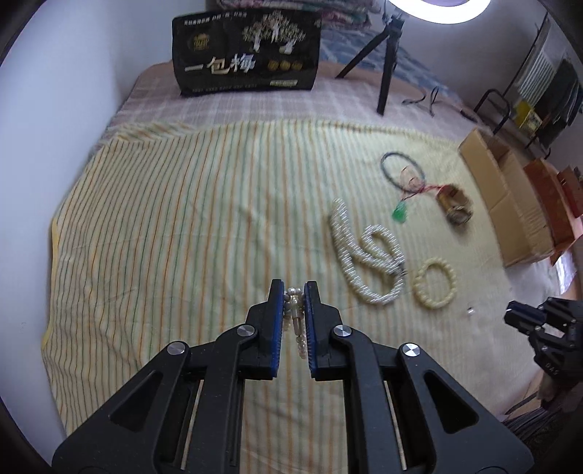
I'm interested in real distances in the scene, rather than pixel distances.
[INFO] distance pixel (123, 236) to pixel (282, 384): 0.201 metres
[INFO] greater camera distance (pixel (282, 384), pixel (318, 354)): Pixel (282, 384)
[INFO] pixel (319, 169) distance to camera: 0.249 metres
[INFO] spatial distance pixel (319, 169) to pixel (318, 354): 0.213 metres
